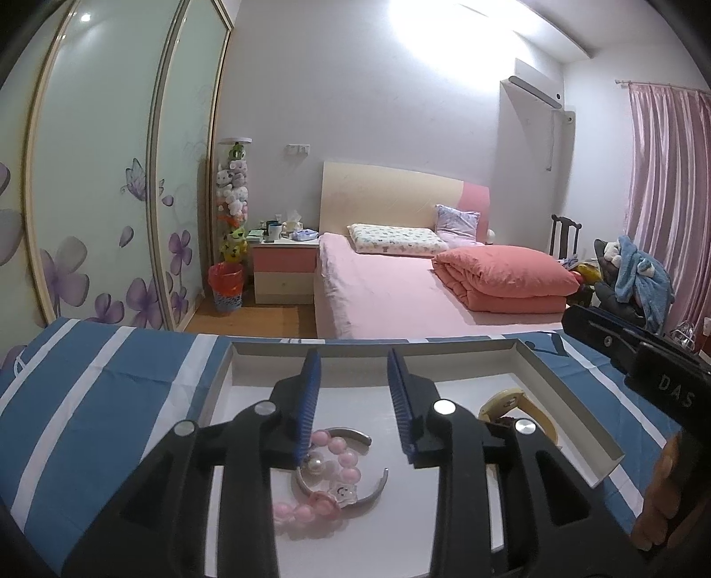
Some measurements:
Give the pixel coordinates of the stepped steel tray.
not in the image
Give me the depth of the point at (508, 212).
232.5 centimeters
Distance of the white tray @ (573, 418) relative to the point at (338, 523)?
23.7 centimeters
